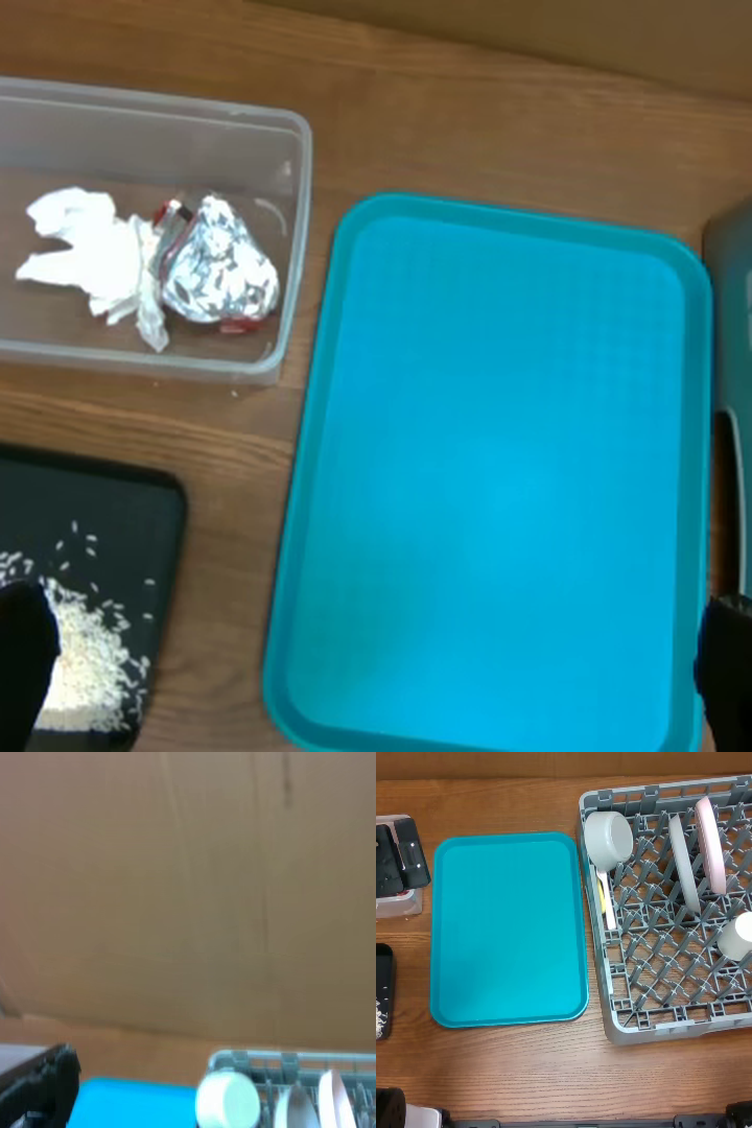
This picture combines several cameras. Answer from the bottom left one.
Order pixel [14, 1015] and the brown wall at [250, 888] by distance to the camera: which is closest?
The brown wall at [250, 888]
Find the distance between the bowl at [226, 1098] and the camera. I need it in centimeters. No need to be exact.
54 centimeters
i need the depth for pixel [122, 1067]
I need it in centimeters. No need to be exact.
82 centimeters
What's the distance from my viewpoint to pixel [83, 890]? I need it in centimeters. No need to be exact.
76 centimeters
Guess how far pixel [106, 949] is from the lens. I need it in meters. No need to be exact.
0.82 meters
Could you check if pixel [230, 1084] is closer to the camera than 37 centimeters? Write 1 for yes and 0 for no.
0
